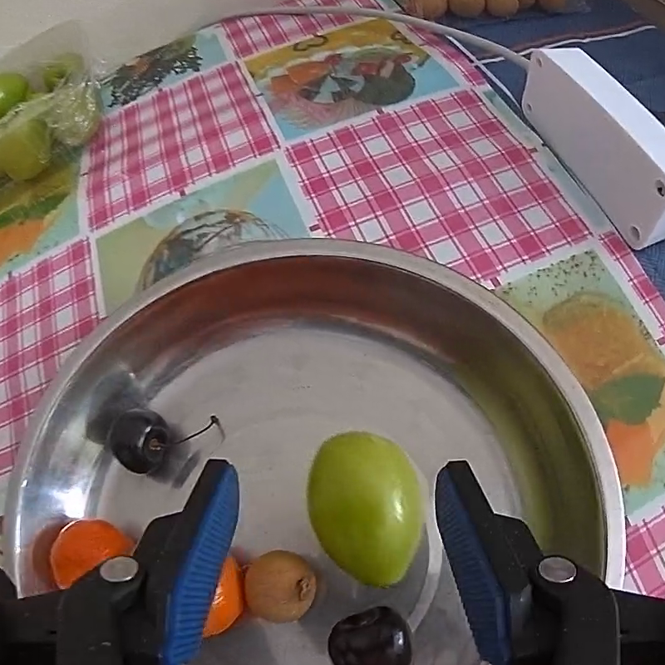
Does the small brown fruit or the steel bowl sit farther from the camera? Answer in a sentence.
That's the steel bowl.
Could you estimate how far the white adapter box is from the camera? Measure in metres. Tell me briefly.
Close to 0.203 m.
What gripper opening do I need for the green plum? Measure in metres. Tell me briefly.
Somewhere near 0.038 m.
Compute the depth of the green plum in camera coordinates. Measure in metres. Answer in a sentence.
The depth is 0.150 m.
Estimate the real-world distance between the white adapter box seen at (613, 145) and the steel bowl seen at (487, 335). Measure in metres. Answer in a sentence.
It's about 0.119 m.
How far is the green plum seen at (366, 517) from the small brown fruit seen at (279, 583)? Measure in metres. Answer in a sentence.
The distance is about 0.040 m.
